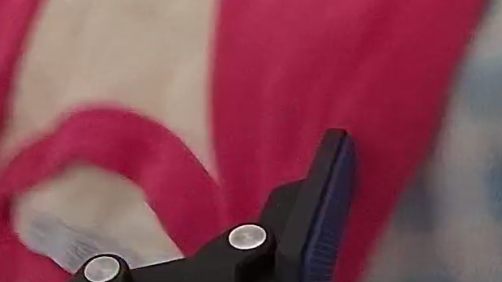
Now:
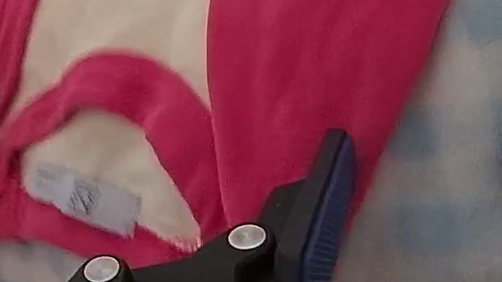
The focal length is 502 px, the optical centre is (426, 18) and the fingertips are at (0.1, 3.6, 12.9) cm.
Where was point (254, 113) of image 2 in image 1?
[258, 182]
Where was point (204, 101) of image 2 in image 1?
[206, 167]
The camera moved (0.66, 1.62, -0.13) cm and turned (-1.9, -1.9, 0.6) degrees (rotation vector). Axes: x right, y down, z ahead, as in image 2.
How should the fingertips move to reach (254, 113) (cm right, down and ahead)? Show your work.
Match in image 1: (258, 182)
Lens distortion: too large to triangulate
Estimated depth ≈ 14.9 cm
Right of the camera ≈ -5.4 cm
Down from the camera ≈ 3.0 cm
Offset = (right, down, depth) − fingertips = (-5.4, 3.0, 14.9) − (0.1, 3.6, 12.9) = (-5.5, -0.6, 2.0) cm
Between the fingers? no
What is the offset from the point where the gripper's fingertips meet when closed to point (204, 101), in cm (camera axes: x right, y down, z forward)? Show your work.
Match in image 1: (206, 167)
Lens distortion: too large to triangulate
Estimated depth ≈ 15.9 cm
Right of the camera ≈ -7.6 cm
Down from the camera ≈ 2.9 cm
Offset = (right, down, depth) − fingertips = (-7.6, 2.9, 15.9) − (0.1, 3.6, 12.9) = (-7.7, -0.7, 3.0) cm
Between the fingers? no
